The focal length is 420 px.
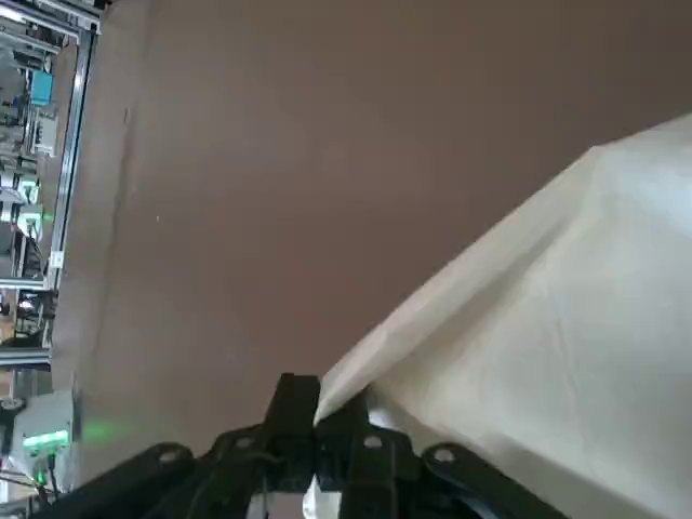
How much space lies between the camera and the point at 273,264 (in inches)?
12.62

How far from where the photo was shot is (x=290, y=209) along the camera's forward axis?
1.015 ft

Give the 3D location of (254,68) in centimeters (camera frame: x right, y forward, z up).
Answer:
(-8.8, 38.6, 18.1)

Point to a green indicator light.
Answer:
[49,438]

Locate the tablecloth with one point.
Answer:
[562,345]

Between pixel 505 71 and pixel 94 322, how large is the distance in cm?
92.1

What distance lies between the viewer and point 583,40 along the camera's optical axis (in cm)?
15.9

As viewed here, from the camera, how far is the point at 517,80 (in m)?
0.178

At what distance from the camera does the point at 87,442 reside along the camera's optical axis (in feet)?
2.597

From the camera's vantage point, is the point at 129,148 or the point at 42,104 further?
the point at 42,104

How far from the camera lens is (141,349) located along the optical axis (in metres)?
0.575

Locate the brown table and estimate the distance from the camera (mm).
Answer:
[303,162], 303 mm

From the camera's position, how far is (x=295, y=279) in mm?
294

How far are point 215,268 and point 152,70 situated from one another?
1.573ft

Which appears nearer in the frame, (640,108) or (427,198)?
(640,108)

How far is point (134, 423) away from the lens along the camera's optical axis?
1.857ft

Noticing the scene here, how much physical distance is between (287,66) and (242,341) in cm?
22.8

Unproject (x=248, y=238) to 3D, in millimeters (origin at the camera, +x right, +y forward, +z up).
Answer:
(-87, 358, 22)

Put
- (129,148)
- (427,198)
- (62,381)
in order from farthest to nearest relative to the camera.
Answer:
1. (62,381)
2. (129,148)
3. (427,198)

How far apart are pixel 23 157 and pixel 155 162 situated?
12.449 feet
